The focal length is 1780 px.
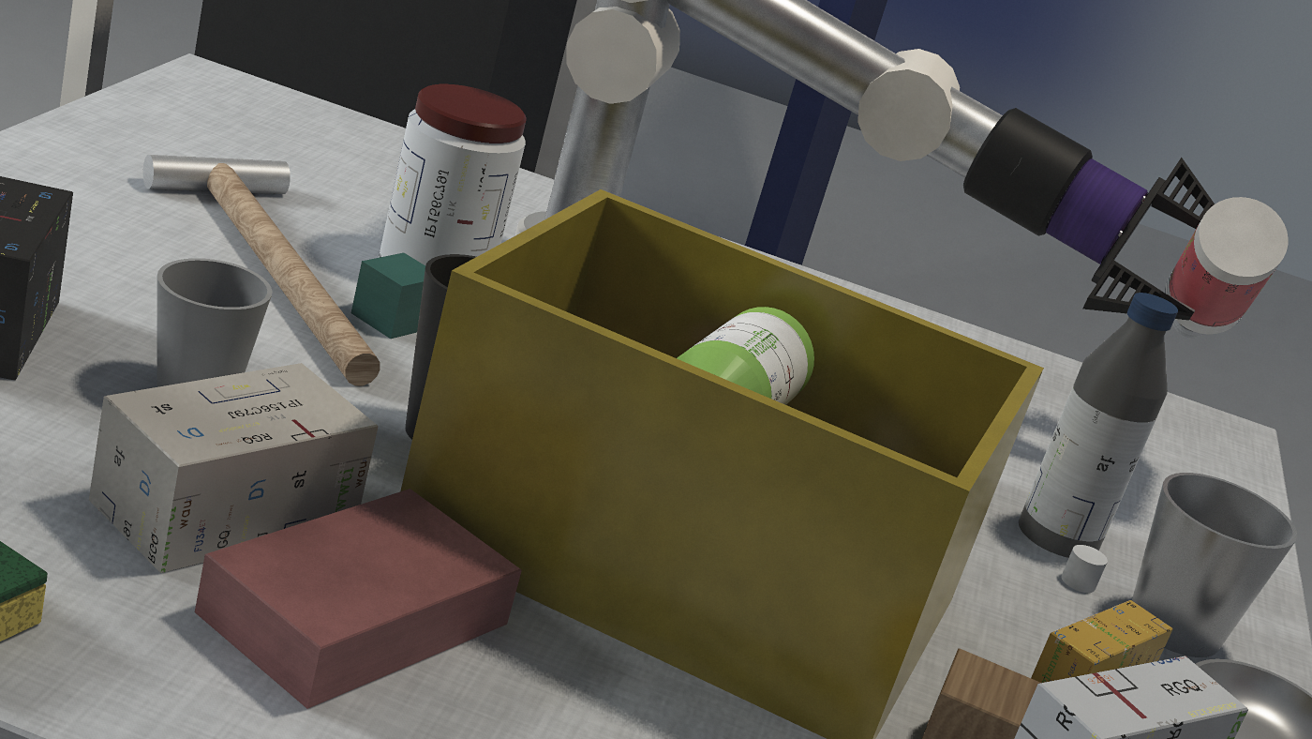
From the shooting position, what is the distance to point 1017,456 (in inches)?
53.46

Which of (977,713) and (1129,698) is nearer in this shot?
(1129,698)

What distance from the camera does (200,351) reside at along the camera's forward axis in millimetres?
1074

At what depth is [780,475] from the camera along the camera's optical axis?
927mm

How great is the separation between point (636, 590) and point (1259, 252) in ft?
1.783

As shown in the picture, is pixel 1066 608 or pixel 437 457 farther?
pixel 1066 608

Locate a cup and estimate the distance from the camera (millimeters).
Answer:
(207,328), 1065 millimeters

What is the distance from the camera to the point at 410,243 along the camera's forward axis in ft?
4.344

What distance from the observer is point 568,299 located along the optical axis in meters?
1.138

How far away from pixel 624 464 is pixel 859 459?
0.132m

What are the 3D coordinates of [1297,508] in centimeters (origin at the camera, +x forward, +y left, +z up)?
(381.0, -137.2, -29.8)

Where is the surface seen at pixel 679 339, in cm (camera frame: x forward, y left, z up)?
(114.1, -1.5, 2.0)

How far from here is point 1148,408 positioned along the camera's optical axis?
1.184 meters

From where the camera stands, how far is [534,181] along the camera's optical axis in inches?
63.59

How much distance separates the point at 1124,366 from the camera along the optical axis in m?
1.178

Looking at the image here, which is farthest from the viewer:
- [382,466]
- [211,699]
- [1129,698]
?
[382,466]

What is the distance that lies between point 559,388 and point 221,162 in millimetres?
548

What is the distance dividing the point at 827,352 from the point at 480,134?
336 mm

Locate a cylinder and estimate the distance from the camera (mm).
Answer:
(1084, 568), 1184 mm
